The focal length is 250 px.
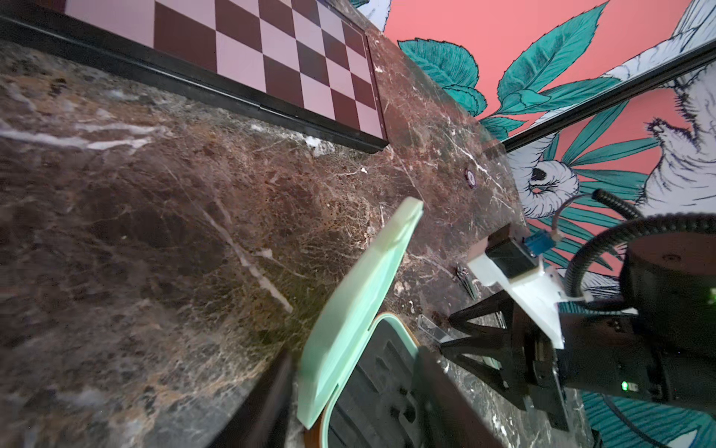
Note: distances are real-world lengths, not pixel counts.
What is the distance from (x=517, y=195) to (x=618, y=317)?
0.578 meters

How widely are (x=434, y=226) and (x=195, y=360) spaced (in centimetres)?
29.4

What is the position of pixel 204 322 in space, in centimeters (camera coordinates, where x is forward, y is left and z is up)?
(14.1, 8.2, -5.5)

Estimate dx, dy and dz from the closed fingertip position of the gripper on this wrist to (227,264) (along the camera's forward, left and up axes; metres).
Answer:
(0.061, 0.078, 0.023)

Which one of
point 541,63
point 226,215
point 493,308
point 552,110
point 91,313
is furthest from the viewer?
point 552,110

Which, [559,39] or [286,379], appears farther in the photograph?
[559,39]

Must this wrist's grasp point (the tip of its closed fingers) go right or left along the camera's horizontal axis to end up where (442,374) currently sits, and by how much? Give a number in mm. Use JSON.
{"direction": "right", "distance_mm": 28}

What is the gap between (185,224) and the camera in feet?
0.484

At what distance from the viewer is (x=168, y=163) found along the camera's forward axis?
15.0 centimetres

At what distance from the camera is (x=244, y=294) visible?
158 mm

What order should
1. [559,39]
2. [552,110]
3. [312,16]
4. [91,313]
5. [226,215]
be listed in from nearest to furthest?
[91,313] → [226,215] → [312,16] → [559,39] → [552,110]

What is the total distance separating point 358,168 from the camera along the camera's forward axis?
26.9 centimetres

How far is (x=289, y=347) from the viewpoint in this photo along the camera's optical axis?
0.551ft

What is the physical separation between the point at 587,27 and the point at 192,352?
74.5cm

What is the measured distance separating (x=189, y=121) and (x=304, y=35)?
0.410ft

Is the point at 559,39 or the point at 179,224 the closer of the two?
the point at 179,224

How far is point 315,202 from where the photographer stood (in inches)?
8.55

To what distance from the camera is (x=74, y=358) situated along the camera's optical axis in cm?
10.6

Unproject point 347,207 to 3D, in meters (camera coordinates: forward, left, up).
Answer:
(0.241, 0.004, 0.009)

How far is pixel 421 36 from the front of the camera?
0.451m

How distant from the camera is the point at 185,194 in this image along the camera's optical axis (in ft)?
0.498

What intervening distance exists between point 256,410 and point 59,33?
178mm

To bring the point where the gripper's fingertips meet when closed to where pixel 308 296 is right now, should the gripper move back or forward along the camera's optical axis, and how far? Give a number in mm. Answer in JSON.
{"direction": "forward", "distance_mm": 92}

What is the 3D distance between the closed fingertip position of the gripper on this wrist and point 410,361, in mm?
151

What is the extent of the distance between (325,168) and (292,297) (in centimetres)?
11.3

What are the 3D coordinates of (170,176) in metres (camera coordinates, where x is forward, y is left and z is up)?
(0.149, 0.108, 0.023)

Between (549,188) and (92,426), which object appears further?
(549,188)
